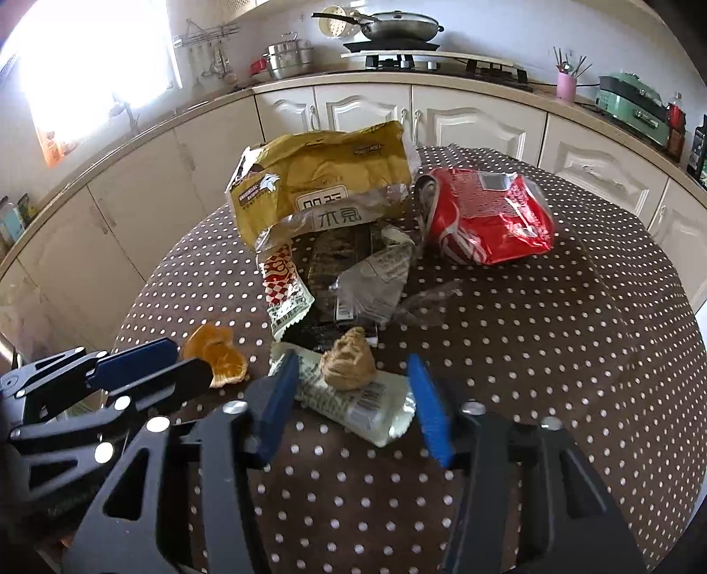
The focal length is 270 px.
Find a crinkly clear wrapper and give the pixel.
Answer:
(376, 283)

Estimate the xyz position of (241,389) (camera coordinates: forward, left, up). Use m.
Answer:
(0.132, 0.060, -0.054)

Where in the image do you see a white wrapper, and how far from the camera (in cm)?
(367, 409), 11.5 cm

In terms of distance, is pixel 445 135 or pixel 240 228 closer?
pixel 240 228

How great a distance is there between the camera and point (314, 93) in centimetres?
85.3

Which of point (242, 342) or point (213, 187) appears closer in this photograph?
point (242, 342)

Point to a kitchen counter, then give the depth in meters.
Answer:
(442, 82), 0.575 meters

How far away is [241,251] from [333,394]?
148 millimetres

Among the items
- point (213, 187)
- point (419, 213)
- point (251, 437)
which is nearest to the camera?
point (251, 437)

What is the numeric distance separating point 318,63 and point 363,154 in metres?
1.663

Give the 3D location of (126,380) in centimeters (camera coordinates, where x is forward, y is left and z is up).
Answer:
(10.0, 11.8, -4.8)

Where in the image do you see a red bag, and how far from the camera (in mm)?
(491,217), 169 mm

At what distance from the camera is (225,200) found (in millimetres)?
1189

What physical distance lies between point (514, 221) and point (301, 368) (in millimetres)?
169

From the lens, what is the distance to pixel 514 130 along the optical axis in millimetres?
552

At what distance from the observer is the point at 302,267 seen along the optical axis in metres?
0.168

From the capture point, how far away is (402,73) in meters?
0.620

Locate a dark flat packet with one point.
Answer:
(339,266)

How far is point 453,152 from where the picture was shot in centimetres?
31.3

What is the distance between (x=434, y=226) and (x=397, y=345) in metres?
0.075

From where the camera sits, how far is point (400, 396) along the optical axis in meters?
0.120

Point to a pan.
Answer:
[394, 23]

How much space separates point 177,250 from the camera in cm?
23.3
